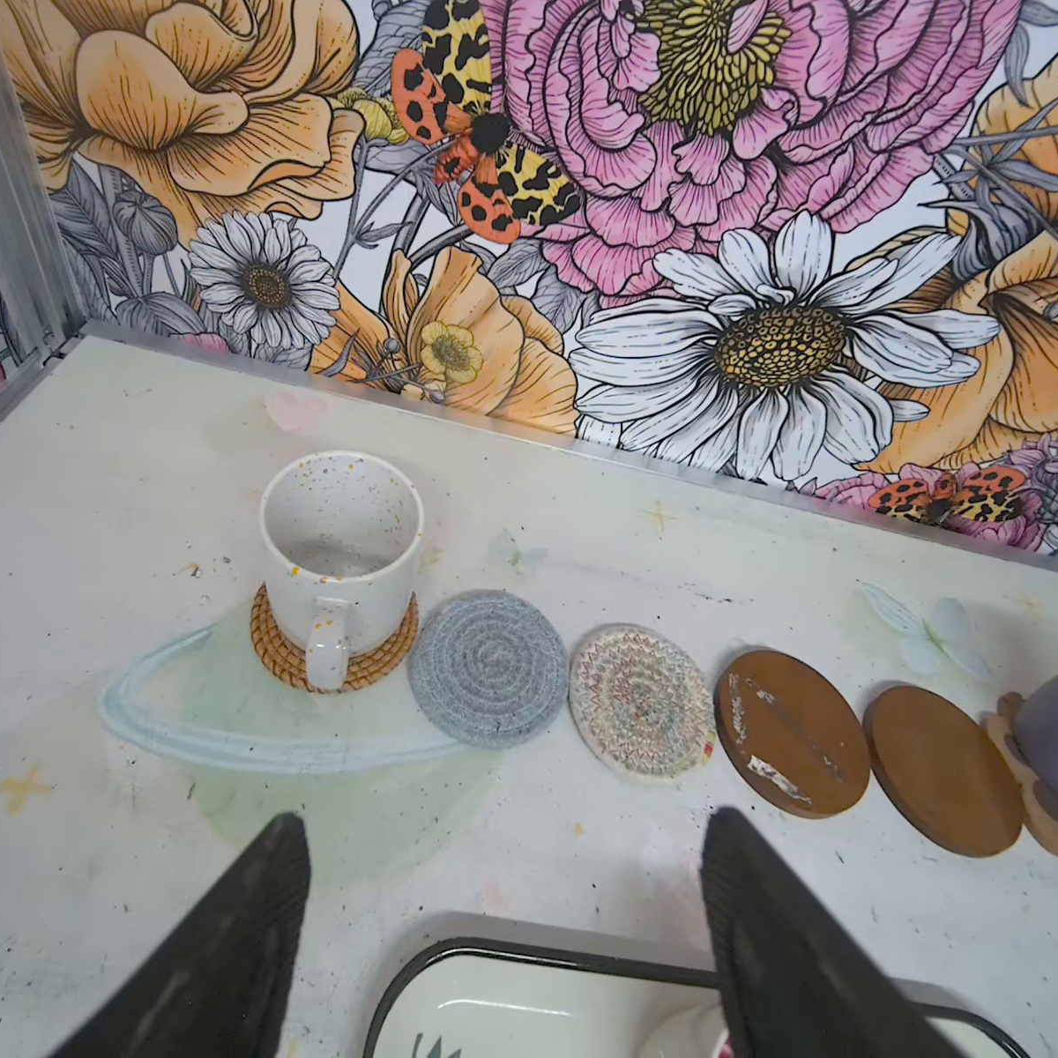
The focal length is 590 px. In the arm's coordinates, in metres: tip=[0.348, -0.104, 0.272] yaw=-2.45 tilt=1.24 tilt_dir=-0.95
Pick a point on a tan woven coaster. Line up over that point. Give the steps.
Tan woven coaster: at (276, 655)
Spot straight below the gripper: (381, 1028)
Offset right in the picture ≈ -0.088 m
Offset up in the picture ≈ 0.171 m
Picture right, in the arm's axes = (cos(yaw), sin(yaw)) = (cos(-2.45), sin(-2.45)) = (-0.770, -0.638)
Picture up, in the arm's axes = (-sin(yaw), cos(yaw)) = (0.638, -0.770)
Move = offset right × picture right + offset up × picture up = -0.088 × (-0.770, -0.638) + 0.171 × (0.638, -0.770) = (0.177, -0.076) m
New position = tip + move = (0.348, -0.104) + (0.177, -0.076) = (0.525, -0.180) m
Distance to move = √(0.177² + (-0.076)²) = 0.193 m
Already lined up (within 0.02 m)? 0.193 ≥ 0.02, so no
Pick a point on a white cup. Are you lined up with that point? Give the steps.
White cup: at (339, 540)
Spot straight below the gripper: (381, 1028)
Offset right in the picture ≈ -0.064 m
Offset up in the picture ≈ 0.243 m
Picture right, in the arm's axes = (cos(yaw), sin(yaw)) = (cos(-2.45), sin(-2.45)) = (-0.770, -0.638)
Picture up, in the arm's axes = (-sin(yaw), cos(yaw)) = (0.638, -0.770)
Move = offset right × picture right + offset up × picture up = -0.064 × (-0.770, -0.638) + 0.243 × (0.638, -0.770) = (0.204, -0.146) m
New position = tip + move = (0.348, -0.104) + (0.204, -0.146) = (0.552, -0.250) m
Distance to move = √(0.204² + (-0.146)²) = 0.251 m
Lined up (within 0.02 m)? 0.251 ≥ 0.02, so no
